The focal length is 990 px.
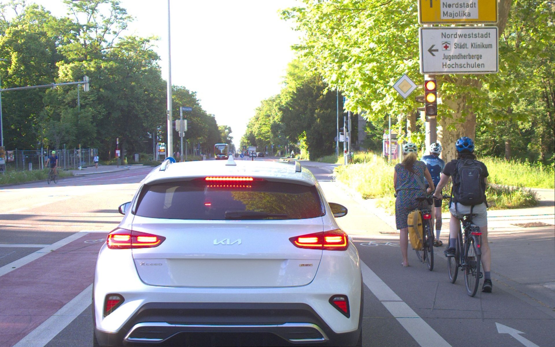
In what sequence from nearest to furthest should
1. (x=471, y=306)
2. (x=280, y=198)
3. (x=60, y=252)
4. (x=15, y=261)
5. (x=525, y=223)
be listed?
(x=280, y=198) → (x=471, y=306) → (x=15, y=261) → (x=60, y=252) → (x=525, y=223)

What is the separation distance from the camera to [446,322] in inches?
367

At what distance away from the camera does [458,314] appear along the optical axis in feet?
32.3

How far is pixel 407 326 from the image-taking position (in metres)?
9.12

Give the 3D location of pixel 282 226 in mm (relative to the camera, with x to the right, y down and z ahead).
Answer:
(41, 351, 6209)

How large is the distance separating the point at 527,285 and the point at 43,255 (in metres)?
7.17

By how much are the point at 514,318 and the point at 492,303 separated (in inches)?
35.8

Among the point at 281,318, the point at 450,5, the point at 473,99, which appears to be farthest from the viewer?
the point at 473,99

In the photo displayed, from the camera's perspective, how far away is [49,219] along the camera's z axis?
73.1 feet

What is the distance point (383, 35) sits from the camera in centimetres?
2354

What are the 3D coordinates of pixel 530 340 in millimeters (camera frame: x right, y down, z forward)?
(2169, 1444, 8429)

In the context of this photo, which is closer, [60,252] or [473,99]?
[60,252]

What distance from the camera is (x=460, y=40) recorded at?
72.8 feet

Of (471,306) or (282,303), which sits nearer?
(282,303)

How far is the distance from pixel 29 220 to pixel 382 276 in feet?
38.4

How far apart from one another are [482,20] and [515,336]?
1467 centimetres

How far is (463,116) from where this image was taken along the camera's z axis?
84.2ft

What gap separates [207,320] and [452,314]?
14.3ft

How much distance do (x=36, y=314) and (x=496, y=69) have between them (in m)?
15.2

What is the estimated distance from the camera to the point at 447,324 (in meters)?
9.30

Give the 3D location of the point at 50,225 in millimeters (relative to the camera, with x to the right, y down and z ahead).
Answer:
(-4687, 1152, 20605)

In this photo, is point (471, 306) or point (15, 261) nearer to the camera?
point (471, 306)

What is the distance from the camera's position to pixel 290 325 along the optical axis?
6094 millimetres
